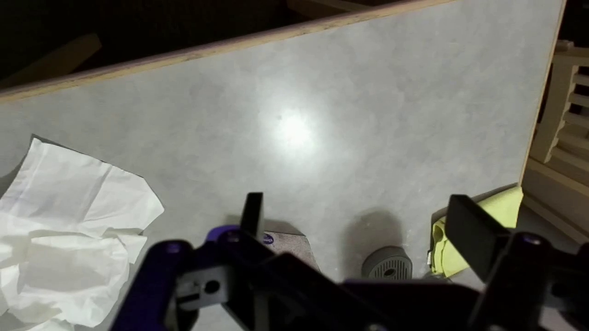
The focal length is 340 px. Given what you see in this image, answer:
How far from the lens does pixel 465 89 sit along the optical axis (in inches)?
22.57

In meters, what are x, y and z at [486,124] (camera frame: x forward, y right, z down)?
(0.622, 0.353, -0.078)

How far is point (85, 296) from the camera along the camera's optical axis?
0.493 m

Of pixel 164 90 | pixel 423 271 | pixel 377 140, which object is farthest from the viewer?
pixel 423 271

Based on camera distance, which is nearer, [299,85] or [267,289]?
[267,289]

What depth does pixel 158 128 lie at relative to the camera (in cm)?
48.8

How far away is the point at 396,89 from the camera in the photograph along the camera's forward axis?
543mm

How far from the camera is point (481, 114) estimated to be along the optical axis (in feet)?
1.996

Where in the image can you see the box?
(295, 248)

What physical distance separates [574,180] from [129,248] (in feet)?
3.641

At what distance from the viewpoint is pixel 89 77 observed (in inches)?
17.21

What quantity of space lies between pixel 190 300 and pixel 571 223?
1259 mm

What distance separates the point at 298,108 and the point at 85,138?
307 mm

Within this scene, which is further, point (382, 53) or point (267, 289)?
point (382, 53)

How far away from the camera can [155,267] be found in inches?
3.86

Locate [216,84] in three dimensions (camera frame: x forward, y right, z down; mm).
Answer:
(476, -111, -116)

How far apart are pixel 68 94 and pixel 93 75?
41mm

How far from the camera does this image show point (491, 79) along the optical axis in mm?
576
